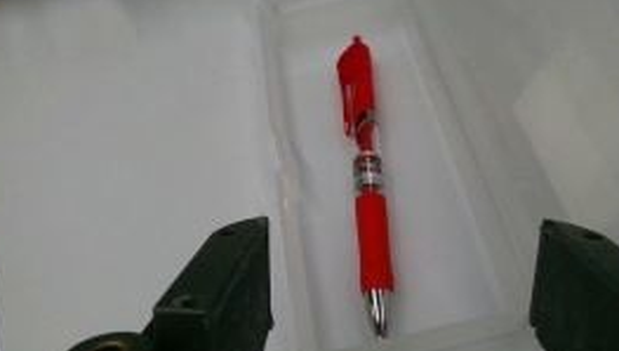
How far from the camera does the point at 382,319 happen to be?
0.166 m

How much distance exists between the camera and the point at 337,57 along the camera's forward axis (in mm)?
256

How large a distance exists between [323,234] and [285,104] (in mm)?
75

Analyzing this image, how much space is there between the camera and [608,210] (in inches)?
4.81

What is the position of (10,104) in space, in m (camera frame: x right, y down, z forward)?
(-0.158, -0.037, 0.288)

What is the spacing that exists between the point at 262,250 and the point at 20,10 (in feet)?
1.075

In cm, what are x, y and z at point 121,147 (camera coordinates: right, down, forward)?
(-8.8, -1.3, 25.0)

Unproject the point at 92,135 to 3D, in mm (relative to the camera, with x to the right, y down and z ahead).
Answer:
(-104, -19, 260)

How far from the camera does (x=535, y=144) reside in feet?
0.512

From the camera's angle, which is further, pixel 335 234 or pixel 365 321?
pixel 335 234

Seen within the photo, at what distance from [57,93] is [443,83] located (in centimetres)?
20.1

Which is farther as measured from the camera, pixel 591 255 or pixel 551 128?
pixel 551 128

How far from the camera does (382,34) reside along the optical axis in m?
0.260

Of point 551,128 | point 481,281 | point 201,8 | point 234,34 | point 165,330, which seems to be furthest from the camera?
point 201,8

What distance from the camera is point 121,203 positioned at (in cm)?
22.8

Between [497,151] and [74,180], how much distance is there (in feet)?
0.612

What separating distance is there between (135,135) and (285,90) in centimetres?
7.5

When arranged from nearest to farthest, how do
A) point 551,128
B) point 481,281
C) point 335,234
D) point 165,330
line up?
point 165,330, point 551,128, point 481,281, point 335,234

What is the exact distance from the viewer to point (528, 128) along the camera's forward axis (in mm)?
161

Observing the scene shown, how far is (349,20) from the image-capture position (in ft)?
0.892

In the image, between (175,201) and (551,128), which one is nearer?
(551,128)

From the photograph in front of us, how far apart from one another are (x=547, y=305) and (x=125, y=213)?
0.592 ft

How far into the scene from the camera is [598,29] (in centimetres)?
13.0
